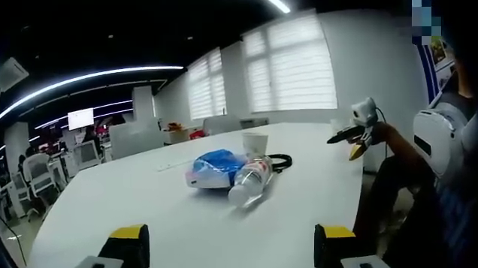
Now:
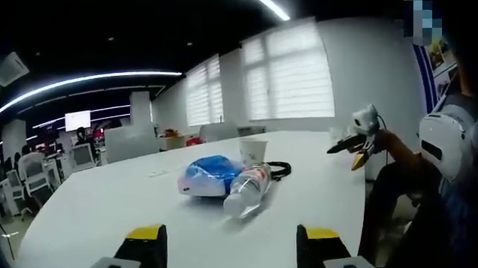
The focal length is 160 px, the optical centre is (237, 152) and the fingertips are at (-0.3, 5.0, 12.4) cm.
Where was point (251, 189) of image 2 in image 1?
[254, 181]
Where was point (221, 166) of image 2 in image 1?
[225, 159]
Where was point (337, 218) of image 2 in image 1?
[336, 210]
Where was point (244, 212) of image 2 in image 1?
[248, 202]
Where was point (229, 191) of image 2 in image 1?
[233, 182]
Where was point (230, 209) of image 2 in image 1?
[234, 199]
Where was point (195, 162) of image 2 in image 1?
[201, 157]
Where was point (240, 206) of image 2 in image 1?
[244, 196]
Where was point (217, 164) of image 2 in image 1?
[221, 158]
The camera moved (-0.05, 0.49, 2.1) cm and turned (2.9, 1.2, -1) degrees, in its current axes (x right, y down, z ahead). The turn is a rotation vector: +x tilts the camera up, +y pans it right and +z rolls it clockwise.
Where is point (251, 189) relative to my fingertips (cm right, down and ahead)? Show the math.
Same point in image 1: (254, 181)
Lens distortion: small
Without the rotation = (254, 181) rotated by (-2.9, -1.2, 1) degrees = (250, 190)
Shift in x = 250 - 251 = -1 px, too small to triangulate
Depth by eye: about 25.6 cm
Right of the camera: about 2.4 cm
Down from the camera: about 6.1 cm
Offset = (right, down, depth) - fingertips = (2.4, 6.1, 25.6) - (-0.3, 5.0, 12.4) = (2.7, 1.1, 13.2) cm
Would closing now pinch that exact spot? no
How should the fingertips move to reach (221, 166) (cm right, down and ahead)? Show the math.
Same point in image 1: (225, 159)
Lens distortion: small
Without the rotation = (225, 159) rotated by (-2.9, -1.2, 1) degrees = (221, 167)
Shift in y = 167 - 166 = 1 px, too small to triangulate
Depth by eye: about 34.6 cm
Right of the camera = (x - centre x) * depth / focal length = (221 - 237) * 34.6 / 160 = -3.5 cm
Down from the camera = (y - centre y) * depth / focal length = (166 - 152) * 34.6 / 160 = 3.0 cm
Offset = (right, down, depth) - fingertips = (-3.5, 3.0, 34.6) - (-0.3, 5.0, 12.4) = (-3.2, -2.0, 22.2) cm
Would closing now pinch that exact spot? no
